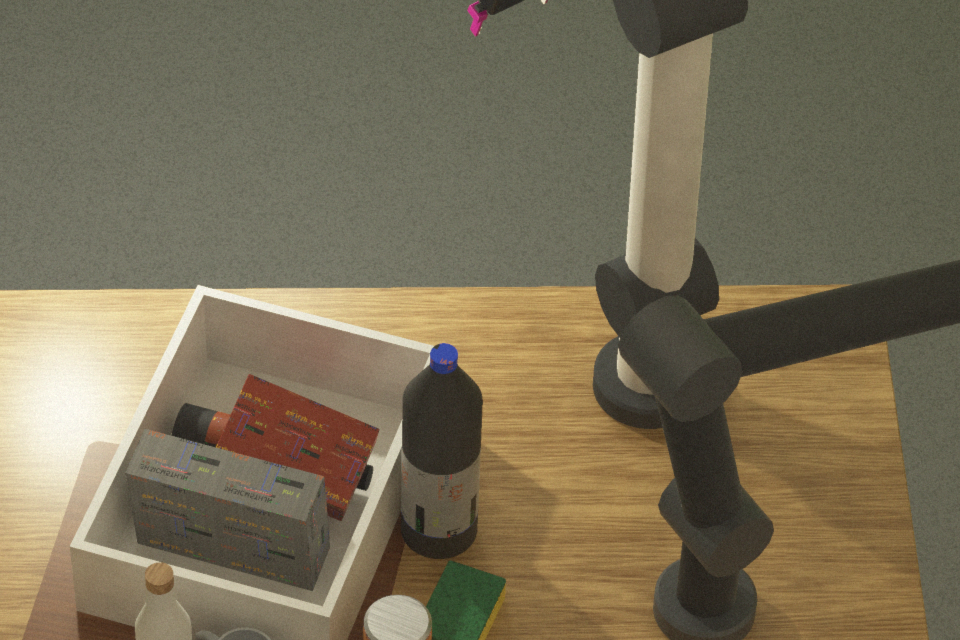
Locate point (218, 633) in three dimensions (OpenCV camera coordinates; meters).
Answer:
(-0.289, 0.346, 3.841)

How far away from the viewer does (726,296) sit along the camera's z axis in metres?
4.23

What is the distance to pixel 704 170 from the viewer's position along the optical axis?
17.079 feet

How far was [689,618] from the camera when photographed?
387.0cm

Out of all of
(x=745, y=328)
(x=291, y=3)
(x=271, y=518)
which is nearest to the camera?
(x=745, y=328)

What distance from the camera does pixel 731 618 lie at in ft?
12.70

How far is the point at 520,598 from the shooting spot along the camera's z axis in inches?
154.53

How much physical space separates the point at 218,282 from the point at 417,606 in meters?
1.35

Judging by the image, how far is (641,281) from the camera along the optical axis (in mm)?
3935

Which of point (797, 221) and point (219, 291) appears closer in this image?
point (219, 291)

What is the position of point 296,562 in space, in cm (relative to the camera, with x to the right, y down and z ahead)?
(-20.4, 27.0, 387.5)

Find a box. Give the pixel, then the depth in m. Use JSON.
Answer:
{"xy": [229, 509], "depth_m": 3.824}

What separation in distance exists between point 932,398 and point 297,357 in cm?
120.8

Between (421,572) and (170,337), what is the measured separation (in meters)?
0.46

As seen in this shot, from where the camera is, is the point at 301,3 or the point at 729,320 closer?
the point at 729,320

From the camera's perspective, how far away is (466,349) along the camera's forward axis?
4.16 metres

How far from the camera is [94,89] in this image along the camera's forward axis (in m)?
5.28

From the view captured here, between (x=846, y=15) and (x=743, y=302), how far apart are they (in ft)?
4.31
